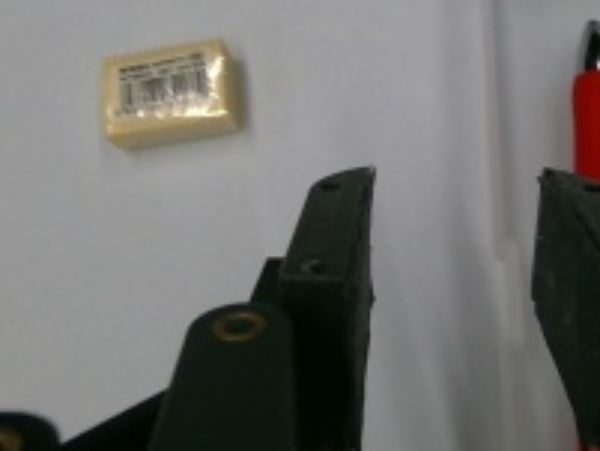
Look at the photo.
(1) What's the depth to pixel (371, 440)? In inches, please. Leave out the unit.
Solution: 6
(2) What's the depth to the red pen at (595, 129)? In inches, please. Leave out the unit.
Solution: 6
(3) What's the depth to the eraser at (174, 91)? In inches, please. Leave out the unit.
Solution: 7
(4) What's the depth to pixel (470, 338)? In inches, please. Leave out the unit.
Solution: 6
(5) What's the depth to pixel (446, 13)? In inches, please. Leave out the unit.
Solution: 7
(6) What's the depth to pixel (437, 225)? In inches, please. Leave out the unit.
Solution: 6
